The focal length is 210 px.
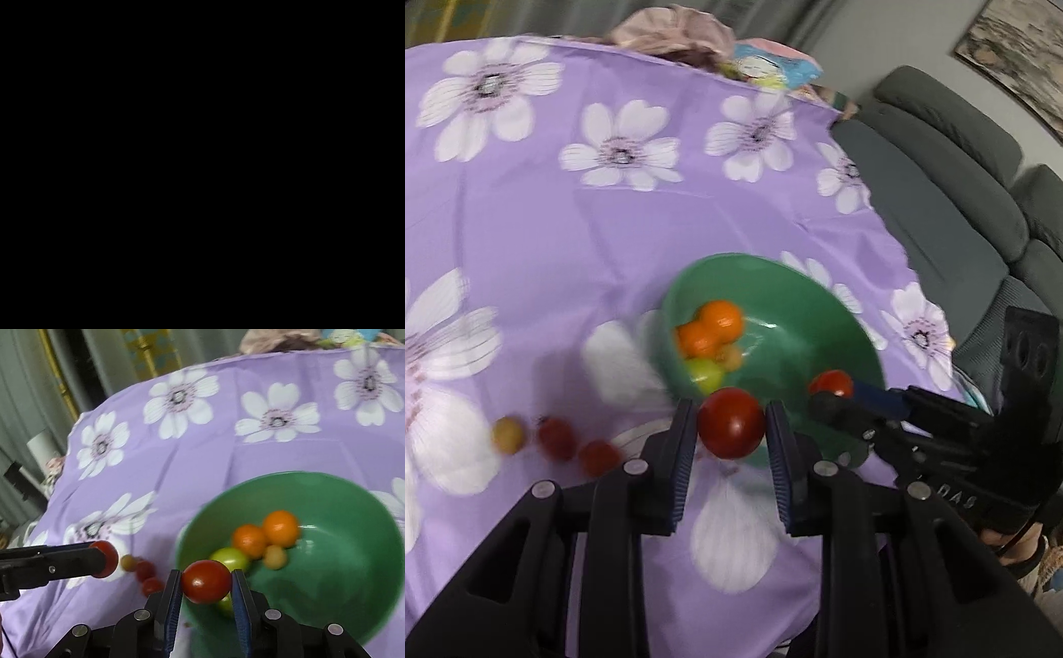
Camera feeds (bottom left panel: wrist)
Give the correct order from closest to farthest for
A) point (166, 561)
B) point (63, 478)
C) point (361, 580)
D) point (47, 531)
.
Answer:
point (361, 580)
point (166, 561)
point (47, 531)
point (63, 478)

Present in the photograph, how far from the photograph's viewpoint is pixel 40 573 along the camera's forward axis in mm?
89

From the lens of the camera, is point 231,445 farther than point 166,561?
Yes

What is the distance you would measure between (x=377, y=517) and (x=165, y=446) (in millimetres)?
549

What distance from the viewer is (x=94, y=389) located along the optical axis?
3.218 feet

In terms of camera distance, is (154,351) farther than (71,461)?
Yes

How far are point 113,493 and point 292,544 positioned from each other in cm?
43.4

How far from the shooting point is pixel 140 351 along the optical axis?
0.85 m

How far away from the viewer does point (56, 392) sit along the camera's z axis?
3.252ft

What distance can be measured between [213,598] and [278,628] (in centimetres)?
4.5

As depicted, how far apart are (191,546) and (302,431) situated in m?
0.43

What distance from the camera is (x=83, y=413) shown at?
2.548ft

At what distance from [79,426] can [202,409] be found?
509 millimetres

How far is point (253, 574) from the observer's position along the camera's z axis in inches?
8.52

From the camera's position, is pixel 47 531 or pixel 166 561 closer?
pixel 166 561

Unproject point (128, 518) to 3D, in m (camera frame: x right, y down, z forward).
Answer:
(-0.124, 0.040, 0.335)

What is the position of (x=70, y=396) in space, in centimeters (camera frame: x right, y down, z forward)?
(-76.3, -59.2, 96.7)

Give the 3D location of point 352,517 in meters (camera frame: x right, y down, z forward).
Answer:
(0.164, 0.021, 0.186)

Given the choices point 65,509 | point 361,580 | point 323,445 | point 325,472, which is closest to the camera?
point 361,580

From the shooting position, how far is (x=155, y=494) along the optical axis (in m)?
0.42

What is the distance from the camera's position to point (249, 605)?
80mm

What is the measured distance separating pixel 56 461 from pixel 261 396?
0.86m

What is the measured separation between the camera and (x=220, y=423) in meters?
0.58
